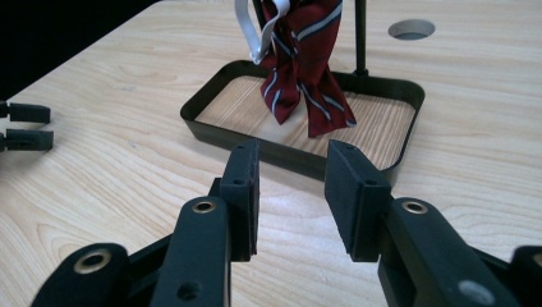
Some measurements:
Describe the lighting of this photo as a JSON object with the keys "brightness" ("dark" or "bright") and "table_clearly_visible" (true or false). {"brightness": "bright", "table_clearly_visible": true}
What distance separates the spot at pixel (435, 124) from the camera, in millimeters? 223mm
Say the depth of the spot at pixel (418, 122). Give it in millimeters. 229mm
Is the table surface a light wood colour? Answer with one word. Yes
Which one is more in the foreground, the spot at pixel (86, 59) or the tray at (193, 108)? the tray at (193, 108)
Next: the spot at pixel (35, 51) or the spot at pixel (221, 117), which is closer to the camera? the spot at pixel (221, 117)
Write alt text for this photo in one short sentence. A dark red striped tie hangs over a black-rimmed tray on a light wood table, with black gripper fingers in the foreground.
